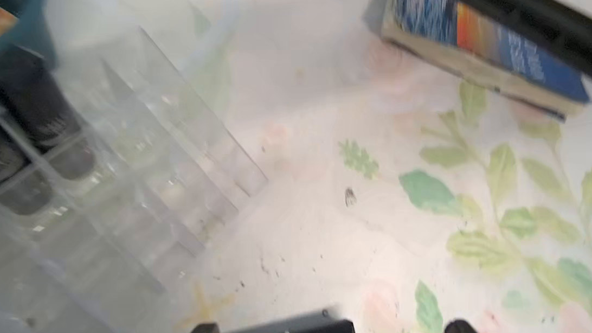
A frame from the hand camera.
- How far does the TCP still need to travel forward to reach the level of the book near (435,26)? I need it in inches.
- I'd say 11.3 inches.
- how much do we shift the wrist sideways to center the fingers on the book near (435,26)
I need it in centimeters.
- Approximately 10.0 centimeters right.
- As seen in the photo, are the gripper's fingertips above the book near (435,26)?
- No.
